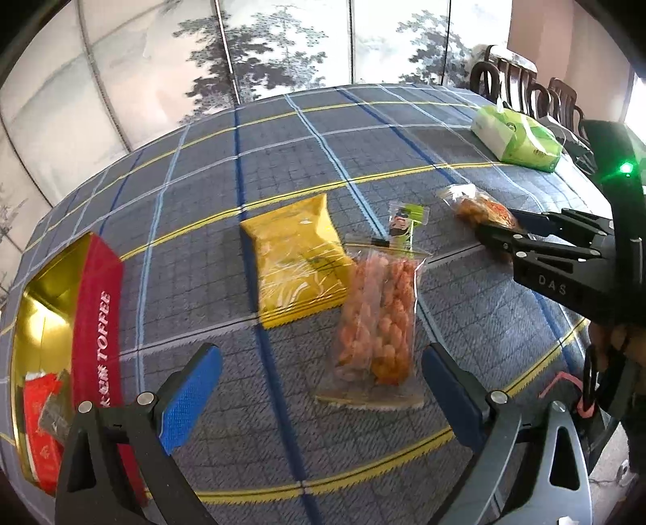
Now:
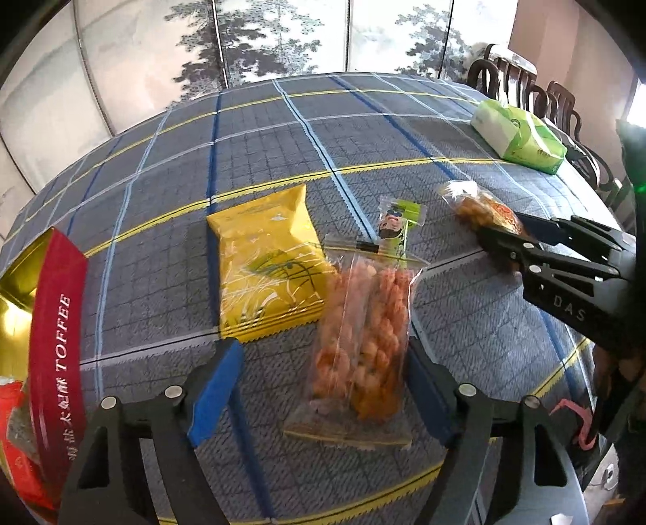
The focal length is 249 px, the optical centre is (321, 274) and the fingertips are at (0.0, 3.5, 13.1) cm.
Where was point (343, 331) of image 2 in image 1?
[363, 309]
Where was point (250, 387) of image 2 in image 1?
[285, 361]
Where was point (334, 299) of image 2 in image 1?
[354, 286]
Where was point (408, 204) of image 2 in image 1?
[414, 207]
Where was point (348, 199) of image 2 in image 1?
[362, 205]
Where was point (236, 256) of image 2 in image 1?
[271, 253]
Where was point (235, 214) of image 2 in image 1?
[267, 219]
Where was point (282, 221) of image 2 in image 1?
[309, 224]
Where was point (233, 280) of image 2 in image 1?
[270, 273]
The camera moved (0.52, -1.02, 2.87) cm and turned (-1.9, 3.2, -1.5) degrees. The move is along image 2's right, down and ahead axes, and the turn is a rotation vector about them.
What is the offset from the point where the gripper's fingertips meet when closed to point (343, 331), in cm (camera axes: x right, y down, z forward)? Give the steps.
Same point in image 1: (363, 309)
Lens distortion: small
With the camera's turn undone = (363, 309) rotated by (1.9, -3.2, 1.5) degrees = (348, 301)
Shift in y = 301 - 331 = -30 px
Pixels from centre = 301 - 274 = 27 px
Depth = (focal length · move down - pixels from centre · move ahead) / shift = (249 · (-1.02) - 27 · 2.87) / (-30) = (-253.98 - 77.49) / (-30) = -331.47 / (-30) = 11.0 cm
Right of the camera = (x - centre x) · depth / focal length = (343 - 321) · 11.0 / 249 = 1.0 cm
Down from the camera = (y - centre y) · depth / focal length = (331 - 274) · 11.0 / 249 = 2.5 cm
Offset = (right, down, depth) - fingertips = (1.0, 2.5, 11.0) - (0.0, 3.5, 13.1) = (1.0, -1.0, -2.1) cm
Would closing now pinch that exact spot? maybe
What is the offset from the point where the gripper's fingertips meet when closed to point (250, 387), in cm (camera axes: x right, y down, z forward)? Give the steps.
Same point in image 1: (285, 361)
Lens distortion: too large to triangulate
Estimated depth ≈ 11.3 cm
Right of the camera ≈ -3.6 cm
Down from the camera ≈ 5.7 cm
Offset = (right, down, depth) - fingertips = (-3.6, 5.7, 11.3) - (0.0, 3.5, 13.1) = (-3.6, 2.2, -1.8) cm
Would closing now pinch that exact spot? maybe
